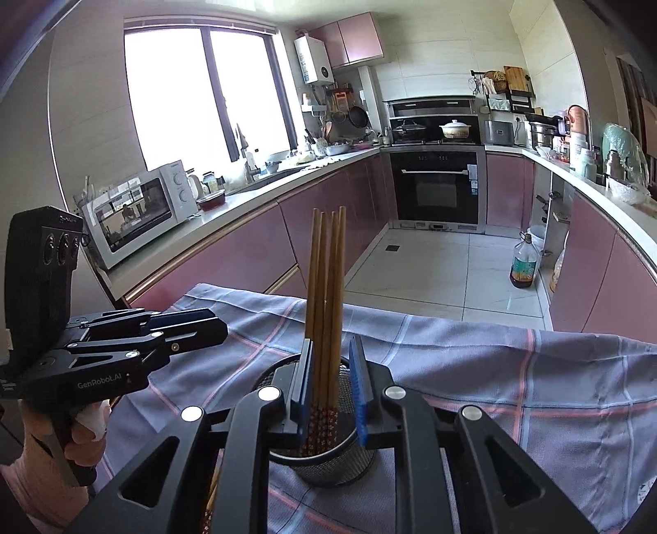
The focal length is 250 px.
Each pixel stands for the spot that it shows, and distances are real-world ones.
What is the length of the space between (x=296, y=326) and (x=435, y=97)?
253.9 centimetres

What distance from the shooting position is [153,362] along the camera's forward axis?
0.11 m

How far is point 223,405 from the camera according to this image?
261mm

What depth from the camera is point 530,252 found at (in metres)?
1.16

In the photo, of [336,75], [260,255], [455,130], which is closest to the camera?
[260,255]

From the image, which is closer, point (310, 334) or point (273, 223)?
point (310, 334)

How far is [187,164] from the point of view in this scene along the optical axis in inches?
48.35

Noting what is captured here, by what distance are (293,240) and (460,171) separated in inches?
60.18

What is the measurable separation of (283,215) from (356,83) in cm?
212.1

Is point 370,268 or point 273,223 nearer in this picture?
point 273,223

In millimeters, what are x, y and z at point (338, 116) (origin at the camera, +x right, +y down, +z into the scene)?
(90, -1688, 2130)

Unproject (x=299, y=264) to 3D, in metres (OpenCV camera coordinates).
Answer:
(-0.143, -0.098, 1.213)

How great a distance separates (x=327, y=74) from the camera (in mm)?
1813

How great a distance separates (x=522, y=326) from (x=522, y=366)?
1198mm

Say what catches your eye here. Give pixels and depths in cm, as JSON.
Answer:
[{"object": "cup", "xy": [328, 456], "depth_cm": 11.7}, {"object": "microwave", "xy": [139, 209], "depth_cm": 68.0}]

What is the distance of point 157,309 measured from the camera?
2.020ft

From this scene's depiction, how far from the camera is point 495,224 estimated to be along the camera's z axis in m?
1.81

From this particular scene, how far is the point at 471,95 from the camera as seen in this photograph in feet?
5.13
